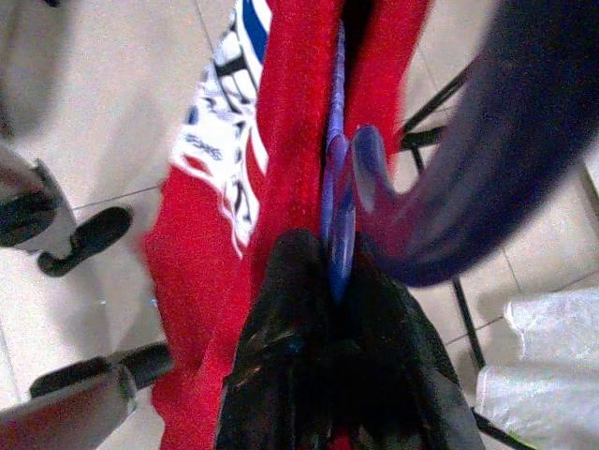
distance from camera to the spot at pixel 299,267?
Around 7.3 cm

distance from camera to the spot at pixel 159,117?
Around 73.9 cm

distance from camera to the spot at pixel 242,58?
Around 14.3 cm

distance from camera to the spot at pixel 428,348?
Around 6.1 cm

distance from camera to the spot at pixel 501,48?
Around 4.3 cm

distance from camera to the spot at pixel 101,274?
Around 67.3 cm

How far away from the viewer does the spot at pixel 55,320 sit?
Around 64.2 cm

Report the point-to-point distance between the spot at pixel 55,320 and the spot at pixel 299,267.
Around 72.3 cm

